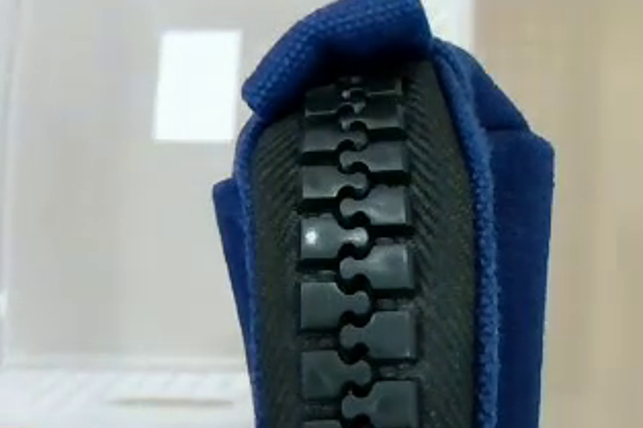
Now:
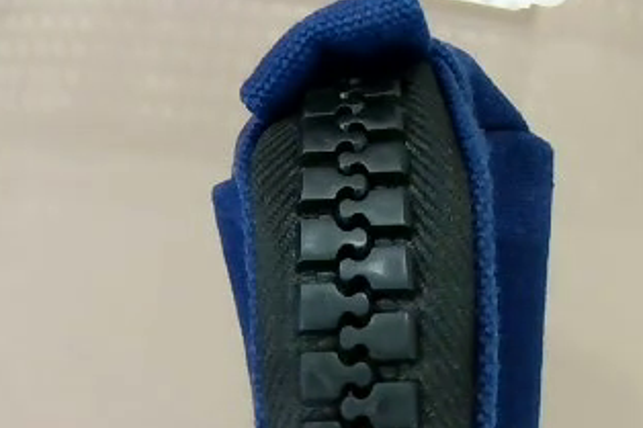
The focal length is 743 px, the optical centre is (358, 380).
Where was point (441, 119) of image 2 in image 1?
on the gripper
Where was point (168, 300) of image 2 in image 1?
out of view
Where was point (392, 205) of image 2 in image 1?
moved
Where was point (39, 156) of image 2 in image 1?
out of view
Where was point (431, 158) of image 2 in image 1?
on the gripper
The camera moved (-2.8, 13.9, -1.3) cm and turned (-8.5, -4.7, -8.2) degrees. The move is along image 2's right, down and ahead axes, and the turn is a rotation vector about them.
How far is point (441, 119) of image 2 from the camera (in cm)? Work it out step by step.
In image 1: it moves with the camera, so can't triangulate
Depth ≈ 7.4 cm
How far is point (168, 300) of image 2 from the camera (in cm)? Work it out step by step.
In image 1: out of view, so can't triangulate
Depth ≈ 39.7 cm
